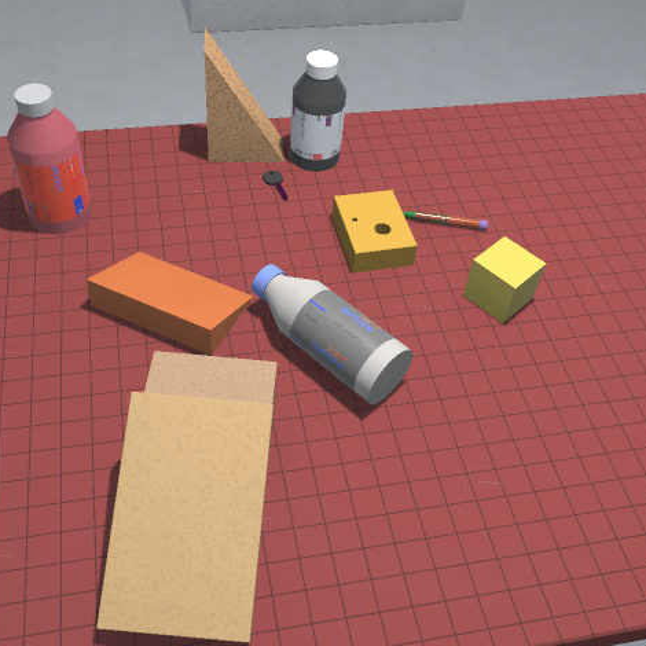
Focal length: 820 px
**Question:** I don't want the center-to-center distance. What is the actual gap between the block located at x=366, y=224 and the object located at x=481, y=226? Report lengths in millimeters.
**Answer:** 5 mm

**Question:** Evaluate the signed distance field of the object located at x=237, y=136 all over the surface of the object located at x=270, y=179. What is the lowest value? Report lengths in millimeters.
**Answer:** 17 mm

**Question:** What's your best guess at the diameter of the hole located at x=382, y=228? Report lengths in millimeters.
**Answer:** 16 mm

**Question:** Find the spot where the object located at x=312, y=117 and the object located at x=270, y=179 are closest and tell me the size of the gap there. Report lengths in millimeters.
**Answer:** 23 mm

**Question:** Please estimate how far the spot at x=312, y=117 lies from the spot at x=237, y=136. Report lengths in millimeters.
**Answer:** 82 mm

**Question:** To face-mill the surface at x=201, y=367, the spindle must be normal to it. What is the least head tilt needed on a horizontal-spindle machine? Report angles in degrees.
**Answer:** 90 deg

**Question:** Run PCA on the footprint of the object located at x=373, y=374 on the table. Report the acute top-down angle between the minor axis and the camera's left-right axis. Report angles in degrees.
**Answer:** 51 deg

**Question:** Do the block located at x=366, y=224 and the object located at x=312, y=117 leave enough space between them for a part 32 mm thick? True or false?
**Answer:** true

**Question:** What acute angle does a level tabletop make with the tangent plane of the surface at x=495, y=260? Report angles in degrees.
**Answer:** 0 deg

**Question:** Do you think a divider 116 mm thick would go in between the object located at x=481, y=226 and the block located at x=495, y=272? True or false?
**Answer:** false

